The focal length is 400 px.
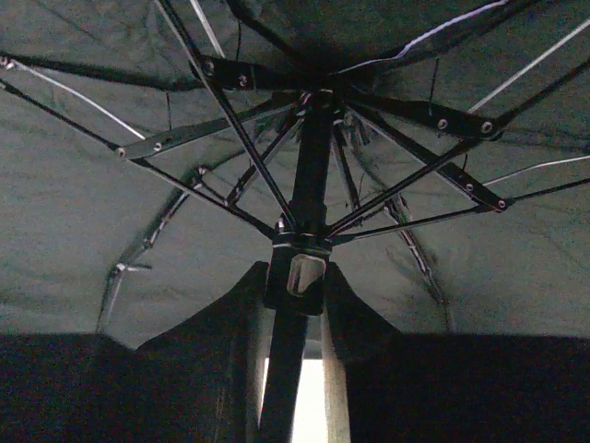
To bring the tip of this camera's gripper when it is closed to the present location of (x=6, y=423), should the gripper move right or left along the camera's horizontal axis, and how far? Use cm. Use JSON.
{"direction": "left", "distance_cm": 2.3}

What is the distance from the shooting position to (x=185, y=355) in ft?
0.215

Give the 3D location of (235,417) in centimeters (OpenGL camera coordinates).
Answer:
(-1.3, -4.2, -8.7)

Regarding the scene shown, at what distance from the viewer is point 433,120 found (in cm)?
17.2

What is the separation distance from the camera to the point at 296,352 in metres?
0.135

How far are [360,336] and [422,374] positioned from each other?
4.9cm

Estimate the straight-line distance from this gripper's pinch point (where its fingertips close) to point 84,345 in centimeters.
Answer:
11.4

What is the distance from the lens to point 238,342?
0.287ft

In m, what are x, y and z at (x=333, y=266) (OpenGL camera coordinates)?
(0.013, -0.015, -0.138)

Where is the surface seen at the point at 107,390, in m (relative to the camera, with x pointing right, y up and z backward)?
(-0.019, -0.017, -0.041)

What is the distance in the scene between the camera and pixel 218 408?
0.073m

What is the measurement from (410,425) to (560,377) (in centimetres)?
1.3

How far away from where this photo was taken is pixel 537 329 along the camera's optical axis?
15.00 inches

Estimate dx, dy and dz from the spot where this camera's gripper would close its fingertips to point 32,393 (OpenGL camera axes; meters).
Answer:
(-0.022, 0.004, 0.117)

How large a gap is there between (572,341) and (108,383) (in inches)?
1.74

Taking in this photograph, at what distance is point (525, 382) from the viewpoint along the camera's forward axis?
0.102 feet

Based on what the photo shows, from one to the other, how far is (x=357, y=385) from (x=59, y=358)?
0.030m

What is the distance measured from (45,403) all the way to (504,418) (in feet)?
0.119

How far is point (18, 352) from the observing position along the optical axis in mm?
35

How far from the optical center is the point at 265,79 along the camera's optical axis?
0.181m
